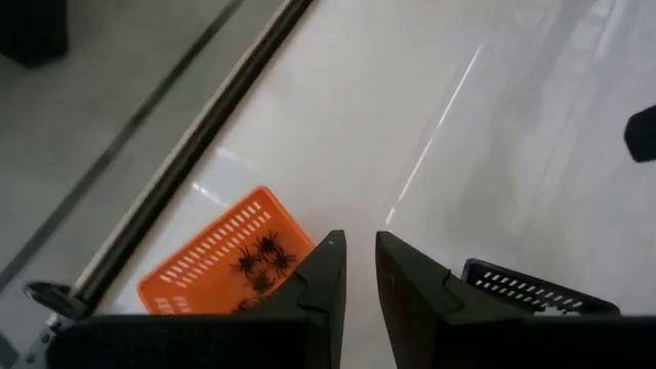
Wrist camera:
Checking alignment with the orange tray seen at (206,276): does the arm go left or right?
left
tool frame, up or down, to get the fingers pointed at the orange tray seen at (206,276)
down
